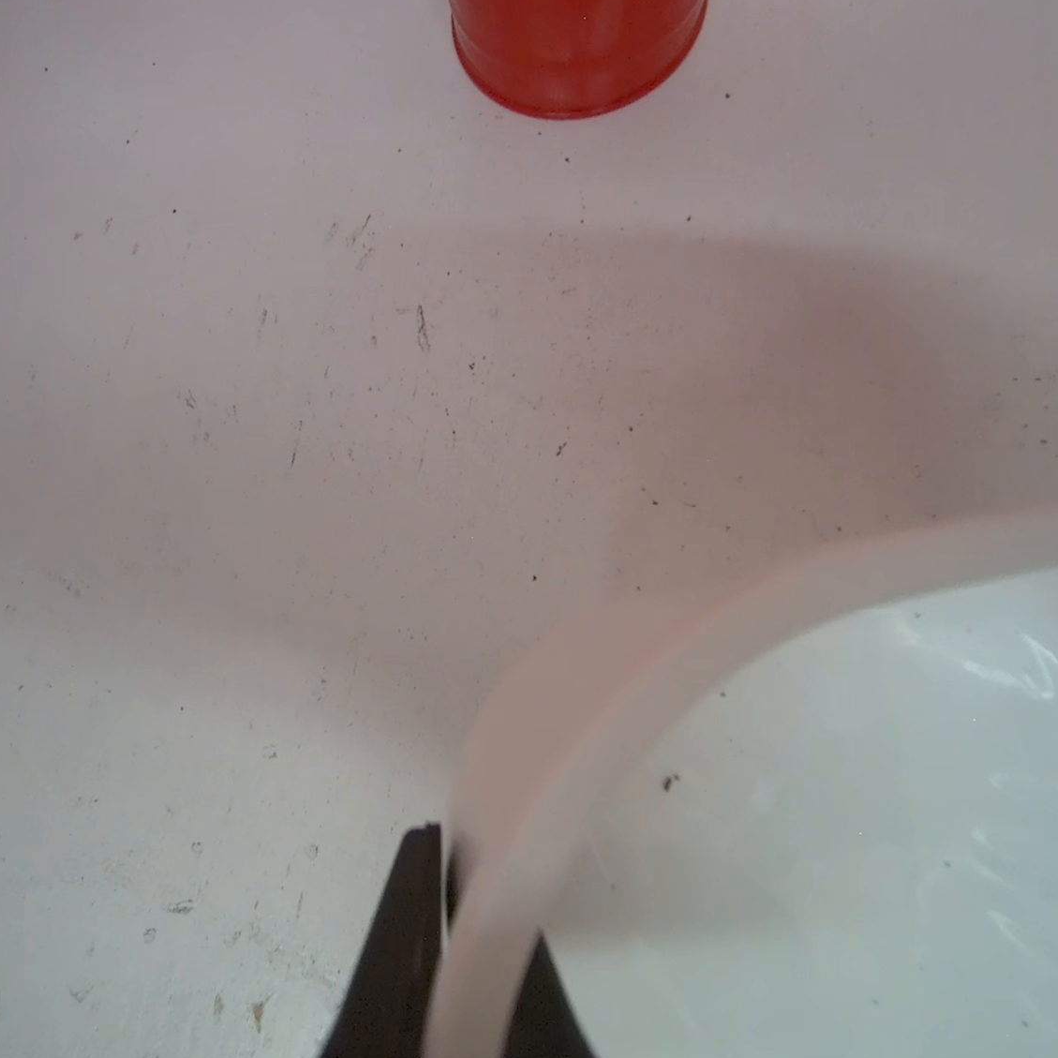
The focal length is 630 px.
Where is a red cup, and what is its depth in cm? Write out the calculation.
Pixel: (572, 32)
Opposite edges: (454, 38), (694, 38)
Size in pixels = 694 - 454 = 240 px
Physical size ≈ 8.2 cm
Distance = focal length * physical size / size in pixels = 630 * 8.2 / 240 = 21.5 cm
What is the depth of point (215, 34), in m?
0.262
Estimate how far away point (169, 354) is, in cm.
23.0
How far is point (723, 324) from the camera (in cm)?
19.6
